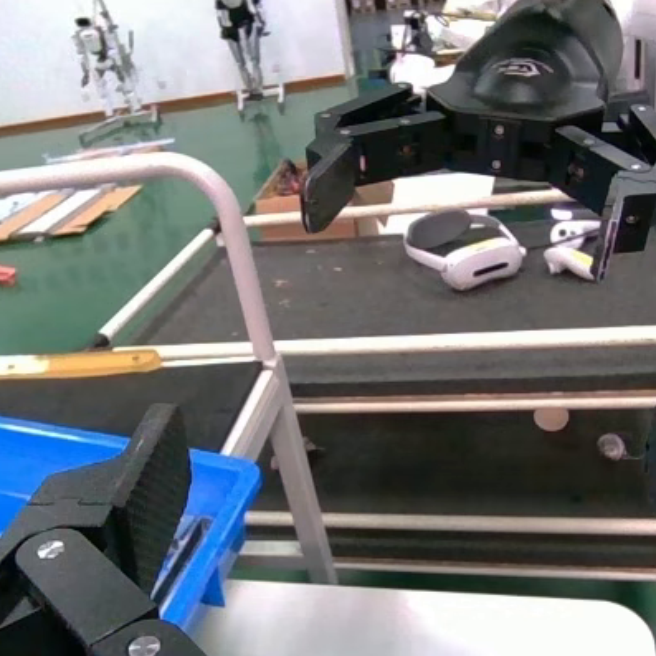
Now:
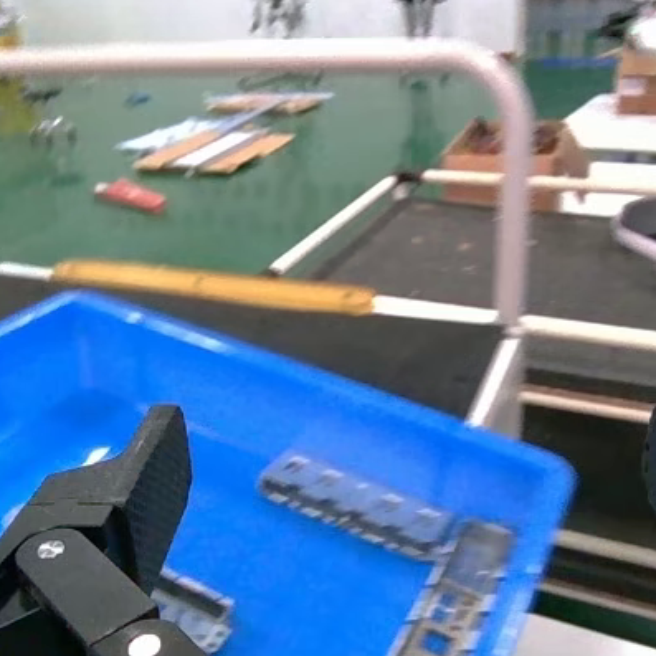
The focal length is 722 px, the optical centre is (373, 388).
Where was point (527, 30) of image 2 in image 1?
[354, 51]
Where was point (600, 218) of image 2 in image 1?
[397, 238]
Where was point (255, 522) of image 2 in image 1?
hidden
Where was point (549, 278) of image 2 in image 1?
[354, 299]
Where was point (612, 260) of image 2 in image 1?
[406, 274]
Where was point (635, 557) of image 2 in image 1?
[463, 525]
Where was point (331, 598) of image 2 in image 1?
hidden
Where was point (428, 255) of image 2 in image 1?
hidden
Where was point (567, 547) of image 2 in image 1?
[409, 528]
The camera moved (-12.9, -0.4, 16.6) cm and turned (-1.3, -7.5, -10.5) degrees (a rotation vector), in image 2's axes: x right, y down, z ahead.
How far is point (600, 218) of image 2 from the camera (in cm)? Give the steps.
Same point in image 1: (397, 238)
Lens distortion: small
Corrected for the turn = (397, 238) rotated by (1.3, 7.5, 10.5) degrees = (522, 234)
Shift in x = 522 − 600 = -78 px
Pixels from centre = 522 − 373 = 149 px
Depth = (focal length × move right − pixels from centre × move ahead) ÷ shift = (722 × (-12.9) − 149 × 16.6) ÷ (-78) = (-9313.8 − 2473.4) ÷ (-78) = -11787.2 ÷ (-78) = 151.1 cm
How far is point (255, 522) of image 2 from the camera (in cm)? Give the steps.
Same point in image 1: hidden, so can't triangulate
Depth ≈ 42.3 cm
